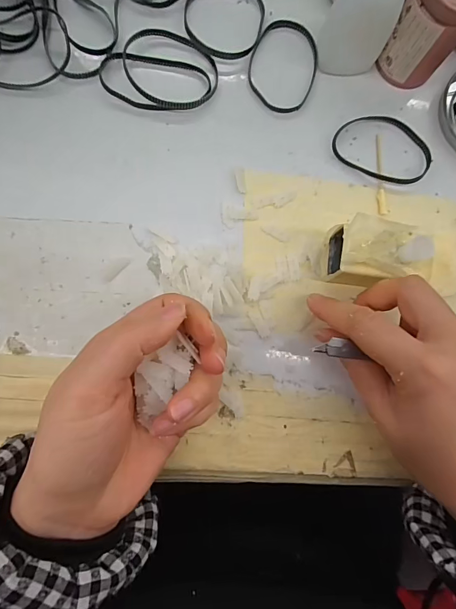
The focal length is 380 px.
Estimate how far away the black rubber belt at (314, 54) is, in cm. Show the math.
Endpoints: (282, 19), (282, 114)
Real span ≈ 6.6 cm
Apparent span = 114 - 19 = 95 px
Distance from the camera = focal length · real span / apparent span = 380 · 6.6 / 95 = 26.4 cm
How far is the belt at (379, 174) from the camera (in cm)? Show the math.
Endpoints: (339, 128), (428, 171)
Real span ≈ 7.0 cm
Apparent span = √((428 - 339)² + (171 - 128)²) = 99 px
Distance from the camera = focal length · real span / apparent span = 380 · 7.0 / 99 = 26.9 cm
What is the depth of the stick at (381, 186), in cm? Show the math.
Endpoints: (376, 134), (385, 216)
Real span ≈ 5.7 cm
Apparent span = √((385 - 376)² + (216 - 134)²) = 82 px
Distance from the camera = focal length · real span / apparent span = 380 · 5.7 / 82 = 26.4 cm
